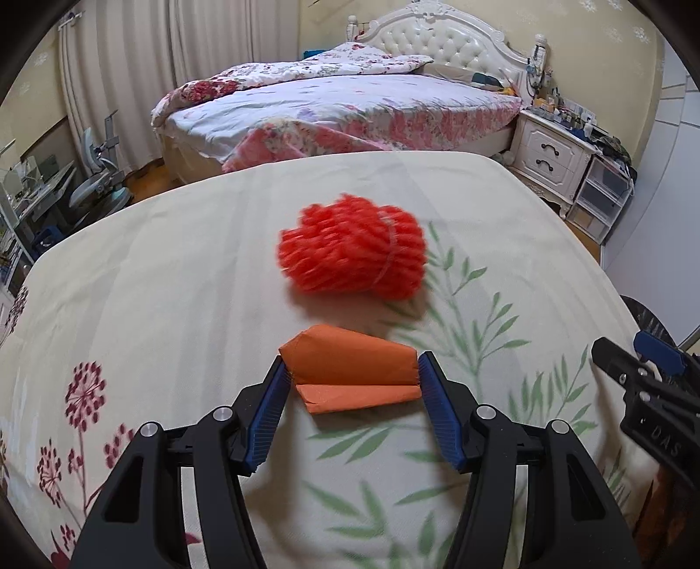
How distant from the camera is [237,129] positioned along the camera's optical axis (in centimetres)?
44.6

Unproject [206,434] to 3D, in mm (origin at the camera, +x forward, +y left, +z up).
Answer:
(61, 43, -40)

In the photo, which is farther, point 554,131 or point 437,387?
point 554,131

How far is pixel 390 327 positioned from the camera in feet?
0.473

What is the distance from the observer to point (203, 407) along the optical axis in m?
0.113

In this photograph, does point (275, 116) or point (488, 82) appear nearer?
point (275, 116)

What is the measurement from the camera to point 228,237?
0.192 metres

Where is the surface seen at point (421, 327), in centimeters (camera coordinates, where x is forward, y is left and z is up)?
(14.4, -3.7, -1.8)

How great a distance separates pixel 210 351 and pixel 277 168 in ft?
0.694

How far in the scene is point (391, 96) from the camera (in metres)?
0.634

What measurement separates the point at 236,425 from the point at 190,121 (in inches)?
39.23

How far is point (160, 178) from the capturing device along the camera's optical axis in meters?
1.706

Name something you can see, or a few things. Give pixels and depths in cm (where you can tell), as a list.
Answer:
- folded orange paper [350, 366]: 10.8 cm
- red foam net ball [351, 253]
- floral tablecloth [175, 284]: 16.3 cm

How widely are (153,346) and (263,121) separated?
1.278 ft

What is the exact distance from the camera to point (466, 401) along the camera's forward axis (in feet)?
0.260

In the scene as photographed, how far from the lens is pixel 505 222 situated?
8.09 inches

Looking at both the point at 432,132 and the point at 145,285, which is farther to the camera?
the point at 432,132

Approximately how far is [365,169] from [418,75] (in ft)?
6.052
